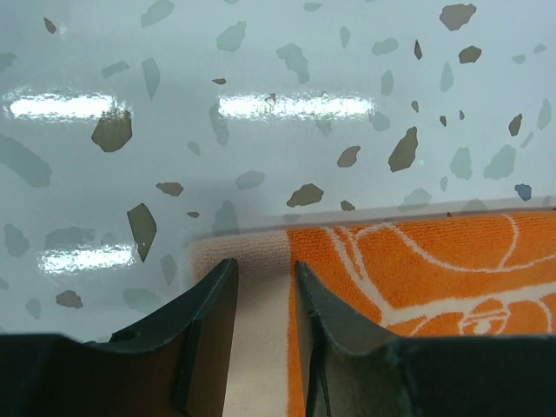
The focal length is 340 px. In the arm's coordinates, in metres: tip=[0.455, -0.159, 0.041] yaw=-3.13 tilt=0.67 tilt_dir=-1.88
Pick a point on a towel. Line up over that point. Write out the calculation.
Towel: pixel (473, 274)
Where the gripper would land: (259, 258)
Gap right in the image: about 0.125 m
Gap up in the image: about -0.020 m
Image right, in the arm's axes = (cos(yaw), sin(yaw)) = (cos(-3.13), sin(-3.13)) = (-1.000, -0.012)
Image up, in the arm's axes = (-sin(yaw), cos(yaw)) = (0.012, -1.000)
Move = gap right * image right + gap up * image up = 0.125 * (-1.000, -0.012) + (-0.020) * (0.012, -1.000) = (-0.125, 0.018) m
Target = tip + move = (0.455, -0.159) + (-0.125, 0.018) = (0.330, -0.141) m
Length of the move = sqrt((-0.125)^2 + 0.018^2) = 0.126 m
Already lined up (within 0.02 m)? 0.126 >= 0.02, so no
